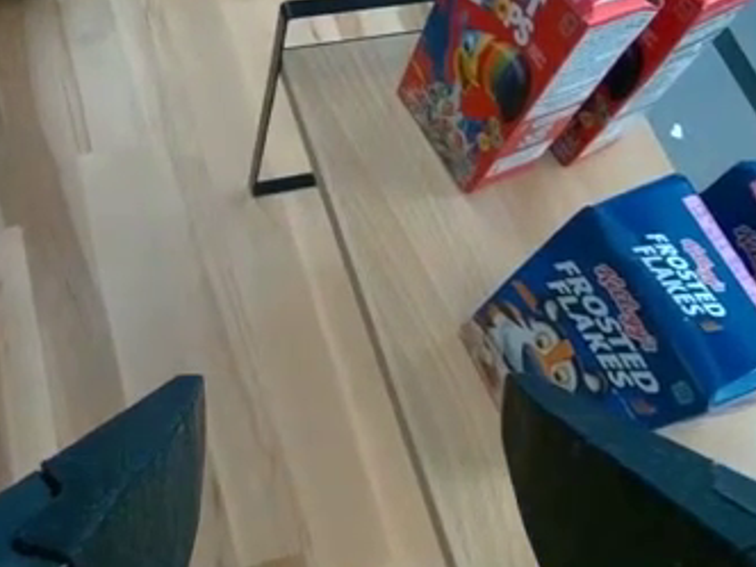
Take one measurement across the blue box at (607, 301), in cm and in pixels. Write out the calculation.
Physical size ~ 7.2 cm
Opposite edges: (561, 228), (683, 420)
Apparent size = sqrt((683 - 561)**2 + (420 - 228)**2) = 227 px
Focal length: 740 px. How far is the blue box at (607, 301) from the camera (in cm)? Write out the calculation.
Distance = focal length * physical size / apparent size = 740 * 7.2 / 227 = 23.5 cm
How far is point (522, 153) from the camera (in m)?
0.356
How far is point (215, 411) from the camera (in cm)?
46.4
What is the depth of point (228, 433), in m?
0.459
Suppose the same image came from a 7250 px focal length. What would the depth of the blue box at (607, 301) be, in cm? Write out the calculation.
Distance = focal length * physical size / apparent size = 7250 * 7.2 / 227 = 230.0 cm
